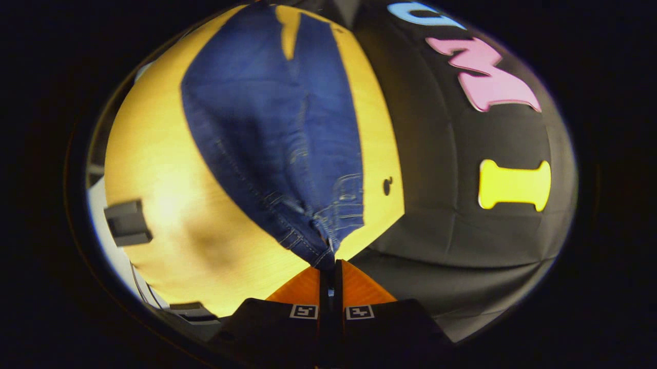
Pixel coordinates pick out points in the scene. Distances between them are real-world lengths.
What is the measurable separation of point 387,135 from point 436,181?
0.23m

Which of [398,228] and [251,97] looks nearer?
[251,97]

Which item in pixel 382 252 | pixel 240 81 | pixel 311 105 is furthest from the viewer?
pixel 382 252

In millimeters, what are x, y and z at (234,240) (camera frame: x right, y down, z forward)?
(-122, 76, 177)

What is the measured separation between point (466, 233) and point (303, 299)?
0.57m

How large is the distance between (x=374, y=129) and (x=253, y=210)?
0.39 metres

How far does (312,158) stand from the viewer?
265 mm

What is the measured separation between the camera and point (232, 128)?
0.571 ft

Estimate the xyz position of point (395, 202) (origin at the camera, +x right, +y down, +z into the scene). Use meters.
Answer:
(0.221, 0.052, 0.512)

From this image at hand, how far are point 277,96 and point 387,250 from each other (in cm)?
76.2

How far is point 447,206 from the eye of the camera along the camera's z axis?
16.90 inches

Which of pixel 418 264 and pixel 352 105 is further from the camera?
pixel 418 264

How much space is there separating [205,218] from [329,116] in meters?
0.28

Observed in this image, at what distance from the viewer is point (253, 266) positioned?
0.19 metres

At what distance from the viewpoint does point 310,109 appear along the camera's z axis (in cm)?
25.8

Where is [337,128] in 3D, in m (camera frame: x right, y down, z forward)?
(0.016, -0.137, 0.308)

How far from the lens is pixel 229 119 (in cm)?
16.8

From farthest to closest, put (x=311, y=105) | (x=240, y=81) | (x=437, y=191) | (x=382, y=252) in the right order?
(x=382, y=252), (x=437, y=191), (x=311, y=105), (x=240, y=81)

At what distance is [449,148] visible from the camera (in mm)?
372

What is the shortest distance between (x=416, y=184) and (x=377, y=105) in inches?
12.81

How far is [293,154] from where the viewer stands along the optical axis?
23.9 centimetres

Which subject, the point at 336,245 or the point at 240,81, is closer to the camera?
the point at 240,81

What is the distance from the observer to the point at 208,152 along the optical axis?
0.503 ft
